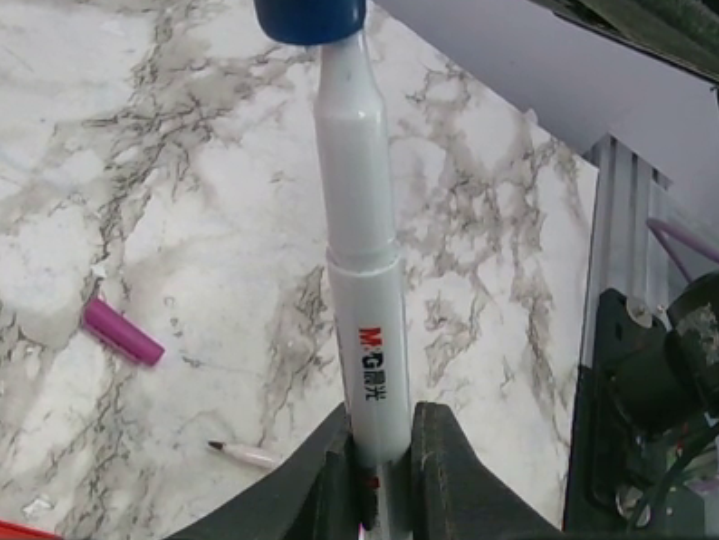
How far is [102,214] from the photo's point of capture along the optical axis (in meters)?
0.391

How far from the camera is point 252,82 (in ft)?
1.651

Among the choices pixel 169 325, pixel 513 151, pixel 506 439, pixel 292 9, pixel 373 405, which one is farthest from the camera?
pixel 513 151

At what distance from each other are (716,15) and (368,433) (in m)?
0.078

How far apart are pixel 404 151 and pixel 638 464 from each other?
0.286m

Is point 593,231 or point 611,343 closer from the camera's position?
point 611,343

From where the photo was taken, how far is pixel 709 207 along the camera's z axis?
0.728 meters

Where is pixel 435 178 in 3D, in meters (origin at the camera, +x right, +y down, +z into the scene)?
(0.059, -0.069, 0.548)

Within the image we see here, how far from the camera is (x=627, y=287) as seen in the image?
59.8 centimetres

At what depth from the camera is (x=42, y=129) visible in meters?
0.402

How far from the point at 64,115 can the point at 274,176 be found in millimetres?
123

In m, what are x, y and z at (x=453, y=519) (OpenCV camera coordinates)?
(0.011, 0.030, 0.082)

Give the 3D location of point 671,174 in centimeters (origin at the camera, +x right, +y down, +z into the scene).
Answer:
(32.3, -9.9, 71.8)

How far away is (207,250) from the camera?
411 millimetres

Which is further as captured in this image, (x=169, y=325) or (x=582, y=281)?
(x=582, y=281)

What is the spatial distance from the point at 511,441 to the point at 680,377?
0.409 feet

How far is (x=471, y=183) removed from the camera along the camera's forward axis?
1.863 feet

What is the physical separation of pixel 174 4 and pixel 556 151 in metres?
0.352

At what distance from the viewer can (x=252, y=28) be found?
21.01 inches

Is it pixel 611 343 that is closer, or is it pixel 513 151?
pixel 611 343

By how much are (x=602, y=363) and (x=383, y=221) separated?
47.3cm

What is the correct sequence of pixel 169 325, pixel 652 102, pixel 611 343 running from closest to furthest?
pixel 169 325, pixel 611 343, pixel 652 102

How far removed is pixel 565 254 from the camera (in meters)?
0.582
